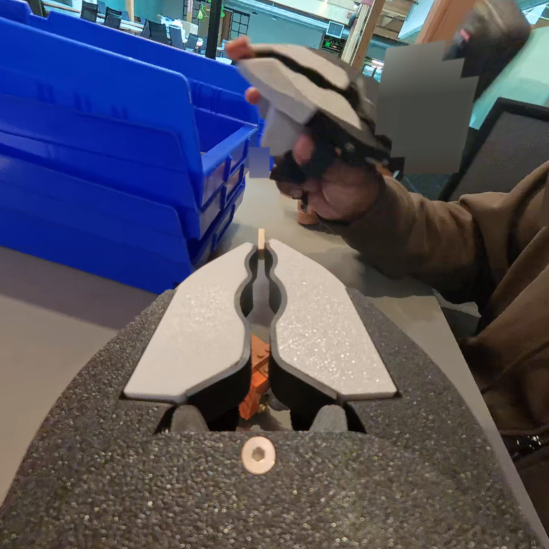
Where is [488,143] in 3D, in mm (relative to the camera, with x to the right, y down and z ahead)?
(534, -333, 717)

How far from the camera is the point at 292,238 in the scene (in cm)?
41.0

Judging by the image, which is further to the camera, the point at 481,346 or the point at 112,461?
the point at 481,346

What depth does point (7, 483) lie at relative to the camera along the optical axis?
0.454 feet

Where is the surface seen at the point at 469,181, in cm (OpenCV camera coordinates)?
(51.8, -25.3, 76.3)

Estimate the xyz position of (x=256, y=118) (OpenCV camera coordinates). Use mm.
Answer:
(-23, -190, 330)

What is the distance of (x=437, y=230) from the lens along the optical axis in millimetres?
349

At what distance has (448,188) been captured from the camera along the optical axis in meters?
0.796

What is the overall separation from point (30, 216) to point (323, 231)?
0.366m

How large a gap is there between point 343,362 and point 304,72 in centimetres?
20.5

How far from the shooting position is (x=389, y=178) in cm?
30.2

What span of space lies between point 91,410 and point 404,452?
6.3 centimetres

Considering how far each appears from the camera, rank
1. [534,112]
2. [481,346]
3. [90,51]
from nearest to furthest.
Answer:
[90,51] < [481,346] < [534,112]

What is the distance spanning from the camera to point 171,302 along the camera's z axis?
8.9 cm

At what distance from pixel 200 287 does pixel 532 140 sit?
0.910 meters

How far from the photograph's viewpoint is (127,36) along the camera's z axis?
29.7 centimetres

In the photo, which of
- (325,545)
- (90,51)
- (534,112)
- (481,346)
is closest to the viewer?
(325,545)

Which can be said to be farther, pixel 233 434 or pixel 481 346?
pixel 481 346

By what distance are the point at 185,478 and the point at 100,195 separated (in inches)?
7.89

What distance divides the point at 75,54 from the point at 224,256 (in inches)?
5.59

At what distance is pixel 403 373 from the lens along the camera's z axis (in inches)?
2.78

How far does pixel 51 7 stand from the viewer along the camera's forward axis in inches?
156.25
